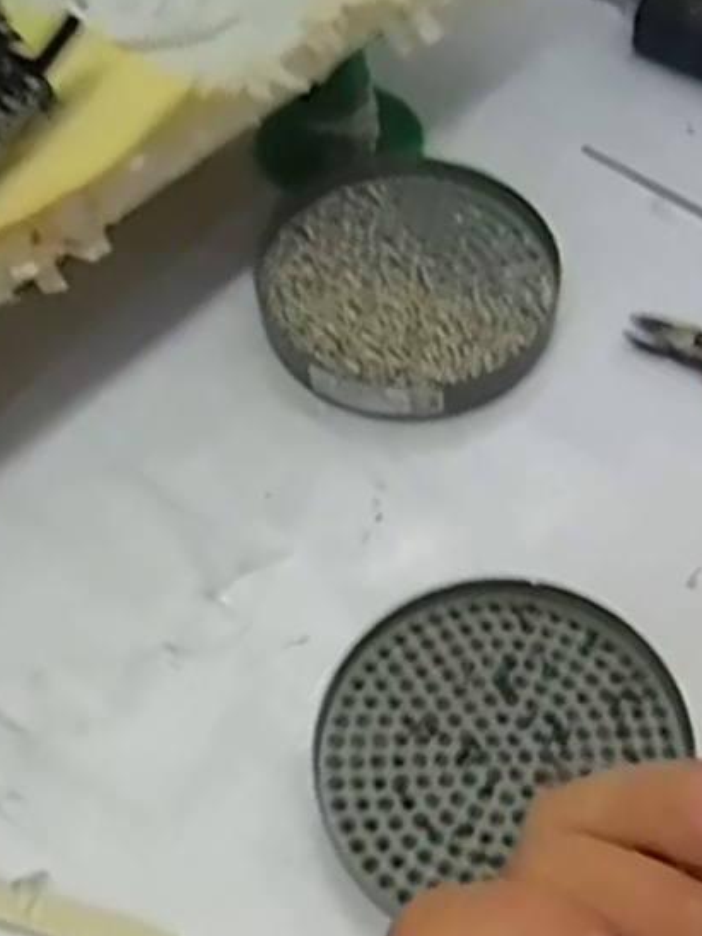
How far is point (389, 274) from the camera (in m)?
0.42
